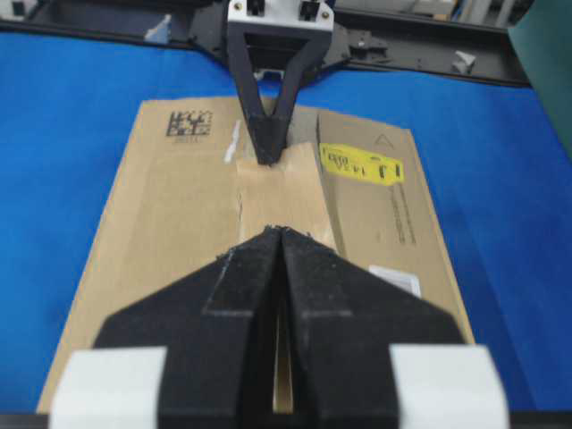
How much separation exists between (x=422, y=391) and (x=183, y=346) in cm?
3.5

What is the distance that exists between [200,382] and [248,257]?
0.053 meters

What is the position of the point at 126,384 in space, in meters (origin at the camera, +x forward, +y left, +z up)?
(0.079, 0.021, -0.022)

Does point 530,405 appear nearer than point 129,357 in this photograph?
No

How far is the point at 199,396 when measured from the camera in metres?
0.078

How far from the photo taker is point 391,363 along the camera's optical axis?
8.3 cm

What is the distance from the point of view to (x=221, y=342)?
89mm

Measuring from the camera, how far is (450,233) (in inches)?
19.62

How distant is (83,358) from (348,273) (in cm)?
5.7

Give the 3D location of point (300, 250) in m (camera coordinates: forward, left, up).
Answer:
(0.137, -0.005, -0.007)

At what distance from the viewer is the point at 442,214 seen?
518 mm

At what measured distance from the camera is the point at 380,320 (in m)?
0.096

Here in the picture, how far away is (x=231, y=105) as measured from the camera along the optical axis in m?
0.427

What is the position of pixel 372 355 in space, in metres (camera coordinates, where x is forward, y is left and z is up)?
(0.085, -0.013, -0.020)

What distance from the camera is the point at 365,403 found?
0.078 metres

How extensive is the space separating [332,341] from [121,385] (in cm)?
3.2

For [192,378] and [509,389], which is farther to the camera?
[509,389]

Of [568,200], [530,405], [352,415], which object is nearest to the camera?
[352,415]

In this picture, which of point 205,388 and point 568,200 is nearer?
point 205,388

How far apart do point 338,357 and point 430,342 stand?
14 mm

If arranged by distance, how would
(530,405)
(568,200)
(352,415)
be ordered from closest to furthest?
(352,415) → (530,405) → (568,200)

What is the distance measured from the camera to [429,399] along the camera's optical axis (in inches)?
3.11
